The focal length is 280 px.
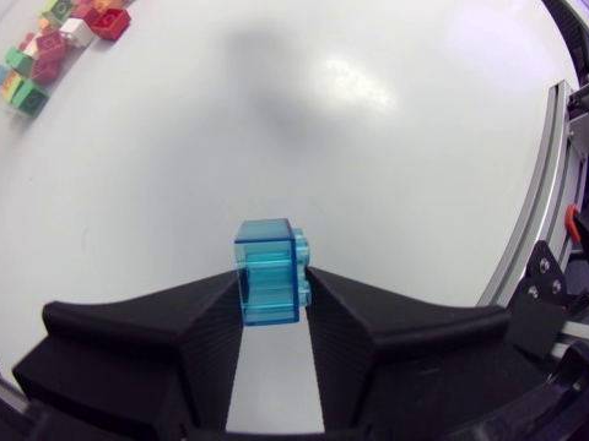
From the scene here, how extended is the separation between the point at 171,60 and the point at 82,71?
0.368ft

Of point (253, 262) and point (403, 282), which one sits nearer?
point (253, 262)

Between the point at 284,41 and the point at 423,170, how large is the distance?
0.565 feet

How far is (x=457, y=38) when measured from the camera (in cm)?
23.7

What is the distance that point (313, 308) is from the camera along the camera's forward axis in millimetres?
96

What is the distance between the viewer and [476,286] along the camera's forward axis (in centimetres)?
21.7

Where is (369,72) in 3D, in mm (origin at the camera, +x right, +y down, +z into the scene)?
(71, -133, 222)

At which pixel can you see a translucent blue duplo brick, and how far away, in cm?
(266, 265), 10.1 cm

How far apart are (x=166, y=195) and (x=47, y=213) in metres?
0.138

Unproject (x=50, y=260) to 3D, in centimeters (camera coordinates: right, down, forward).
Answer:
(-22.8, 4.4, 18.7)

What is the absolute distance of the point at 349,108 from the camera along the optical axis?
21.7 cm

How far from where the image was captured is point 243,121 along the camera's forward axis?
21.0 centimetres

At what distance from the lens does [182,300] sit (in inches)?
2.41

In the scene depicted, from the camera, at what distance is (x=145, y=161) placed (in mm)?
201

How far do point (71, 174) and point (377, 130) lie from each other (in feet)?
0.915

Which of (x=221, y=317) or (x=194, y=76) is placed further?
(x=194, y=76)

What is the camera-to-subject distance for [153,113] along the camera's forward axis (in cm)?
20.4

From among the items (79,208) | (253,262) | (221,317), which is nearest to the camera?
(221,317)
